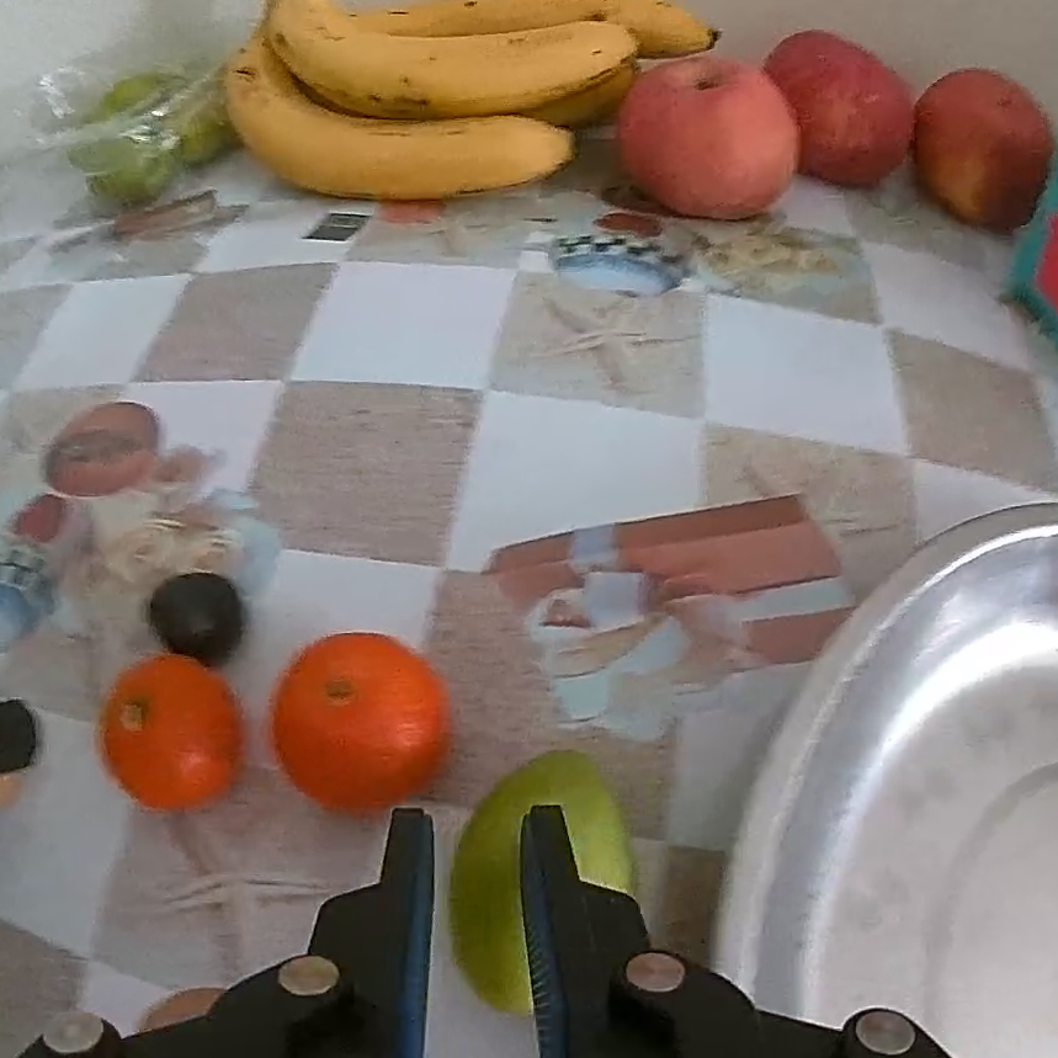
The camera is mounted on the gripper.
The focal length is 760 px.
Operator: With y measured upward from the image's bottom edge, which of the dark round fruit at pixel (192,610) or the green fruit at pixel (485,905) comes first when sorting by y ascending?
Robot: The green fruit
Operator: Turn the image a quarter turn anticlockwise: which of the green fruit at pixel (485,905) or the small orange fruit at pixel (356,711) is then nearer the right-hand edge?
Robot: The green fruit
Operator: Which way, right or left, should you tell someone standing behind the camera and facing the same way to turn so the metal bowl at pixel (1013,771) is straight ahead?
Robot: Right
